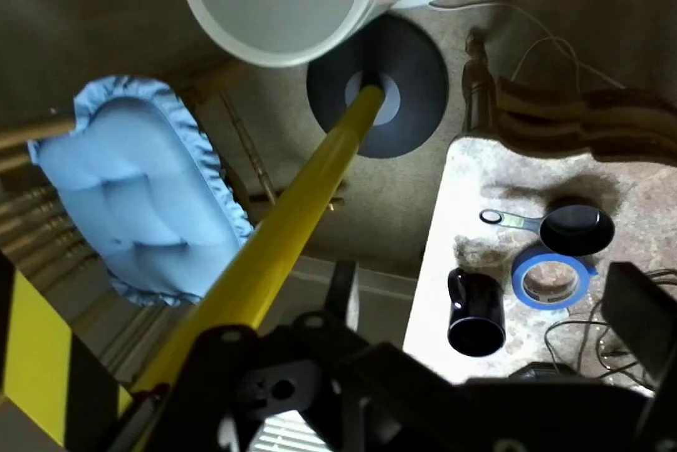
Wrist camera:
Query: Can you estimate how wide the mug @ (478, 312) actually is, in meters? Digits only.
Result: 0.076
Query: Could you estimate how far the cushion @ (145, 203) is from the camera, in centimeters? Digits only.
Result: 86.9
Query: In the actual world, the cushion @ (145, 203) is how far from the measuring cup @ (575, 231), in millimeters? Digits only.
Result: 758
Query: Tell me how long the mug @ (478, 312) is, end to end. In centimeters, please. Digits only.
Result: 12.3
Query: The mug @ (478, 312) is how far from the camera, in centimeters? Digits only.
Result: 63.7
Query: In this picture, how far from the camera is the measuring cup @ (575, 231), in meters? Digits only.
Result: 0.628
